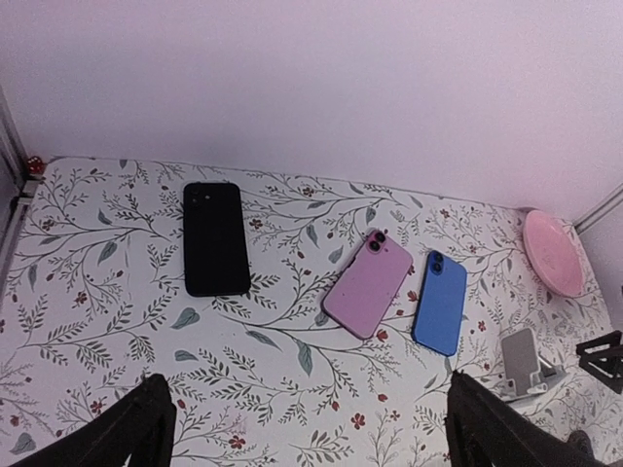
- The phone @ (215,243) and the pink plate: which of them is farther from the lens?
- the pink plate
- I'd like to know the width of the phone @ (215,243).
- 7.1 cm
